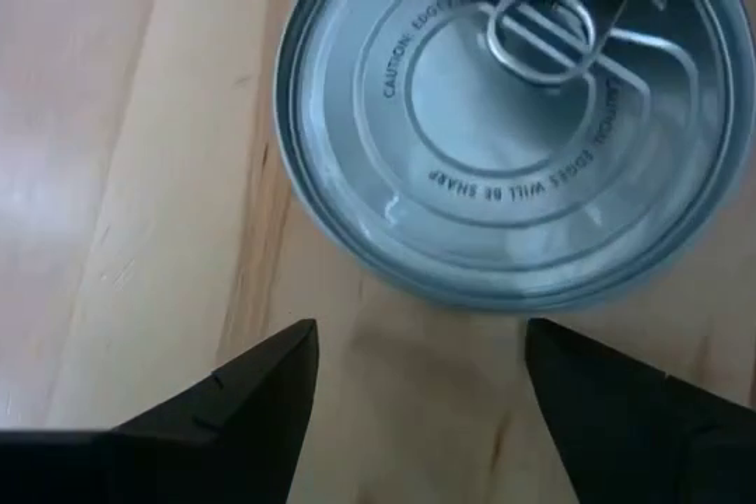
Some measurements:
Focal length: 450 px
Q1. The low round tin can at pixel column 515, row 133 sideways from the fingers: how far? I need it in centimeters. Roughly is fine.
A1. right by 2

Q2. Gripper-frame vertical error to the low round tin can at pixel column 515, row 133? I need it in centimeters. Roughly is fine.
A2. up by 5

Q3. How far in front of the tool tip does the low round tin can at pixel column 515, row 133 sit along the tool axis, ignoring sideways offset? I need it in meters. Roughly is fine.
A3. 0.01

